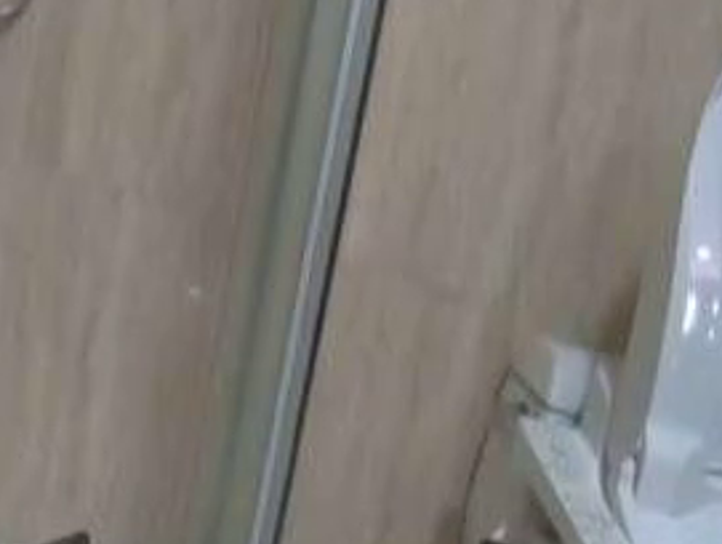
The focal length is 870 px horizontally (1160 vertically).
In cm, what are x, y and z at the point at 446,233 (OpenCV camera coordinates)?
(12.8, -4.6, 139.2)

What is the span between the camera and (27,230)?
4.032 feet

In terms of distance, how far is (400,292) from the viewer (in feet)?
4.554

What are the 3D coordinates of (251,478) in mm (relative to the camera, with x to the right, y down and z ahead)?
(-130, 181, 1014)

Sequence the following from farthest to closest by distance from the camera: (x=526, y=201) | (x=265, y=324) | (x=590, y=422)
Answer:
(x=526, y=201) → (x=590, y=422) → (x=265, y=324)

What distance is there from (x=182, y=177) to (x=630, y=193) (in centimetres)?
71.3

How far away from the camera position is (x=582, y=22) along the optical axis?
4.595 ft

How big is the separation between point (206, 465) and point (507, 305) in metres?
0.513

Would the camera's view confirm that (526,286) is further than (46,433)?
Yes

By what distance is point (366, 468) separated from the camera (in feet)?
4.646

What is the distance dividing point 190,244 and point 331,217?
16.37 inches

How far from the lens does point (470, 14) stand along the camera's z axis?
1.355 m

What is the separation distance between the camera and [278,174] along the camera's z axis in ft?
3.738

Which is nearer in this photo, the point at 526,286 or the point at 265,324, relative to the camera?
the point at 265,324

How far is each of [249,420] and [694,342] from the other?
57.4 cm

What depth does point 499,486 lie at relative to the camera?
1.293 meters

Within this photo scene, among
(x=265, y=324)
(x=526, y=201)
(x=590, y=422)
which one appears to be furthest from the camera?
(x=526, y=201)

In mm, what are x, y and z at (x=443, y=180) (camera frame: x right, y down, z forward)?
(123, -108, 1380)

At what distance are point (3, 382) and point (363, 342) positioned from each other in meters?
0.555

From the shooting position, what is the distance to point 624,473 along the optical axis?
1.158 m

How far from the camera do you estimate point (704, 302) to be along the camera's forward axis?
117.7cm

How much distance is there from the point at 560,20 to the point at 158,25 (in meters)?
0.616

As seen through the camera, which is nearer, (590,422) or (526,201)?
(590,422)
